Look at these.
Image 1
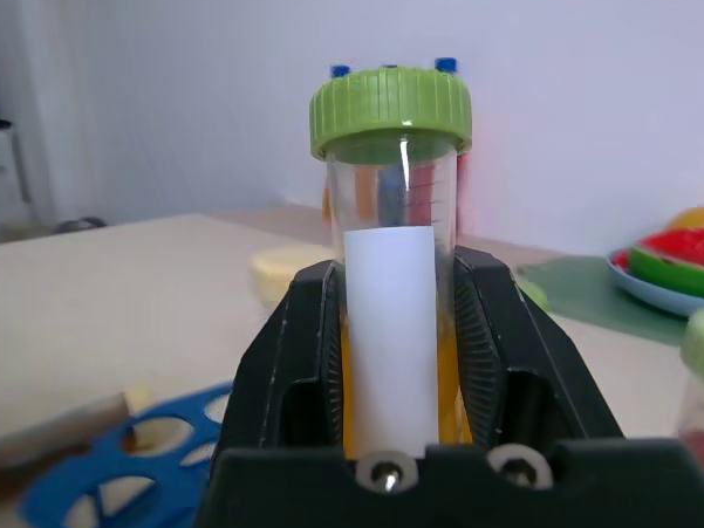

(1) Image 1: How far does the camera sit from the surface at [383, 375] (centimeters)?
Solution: 8.3cm
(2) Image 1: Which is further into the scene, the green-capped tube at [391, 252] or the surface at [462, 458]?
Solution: the green-capped tube at [391, 252]
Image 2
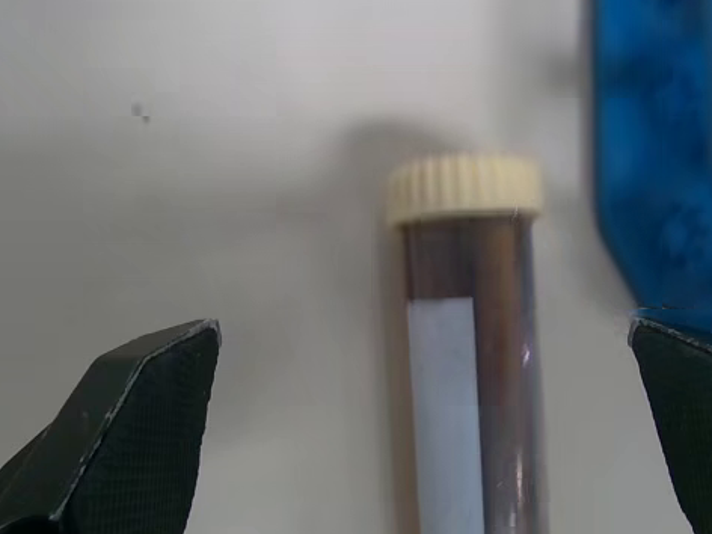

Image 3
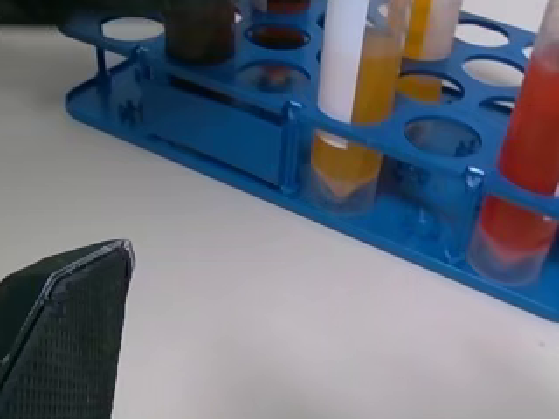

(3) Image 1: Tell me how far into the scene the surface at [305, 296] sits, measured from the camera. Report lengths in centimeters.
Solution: 8.2cm
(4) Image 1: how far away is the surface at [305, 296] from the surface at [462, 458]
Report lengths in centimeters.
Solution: 3.9cm
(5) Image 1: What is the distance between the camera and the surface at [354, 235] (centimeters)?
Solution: 8.5cm
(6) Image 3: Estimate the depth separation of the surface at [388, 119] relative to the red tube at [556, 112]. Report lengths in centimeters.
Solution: 4.2cm
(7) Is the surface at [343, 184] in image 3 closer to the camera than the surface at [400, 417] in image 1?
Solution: no
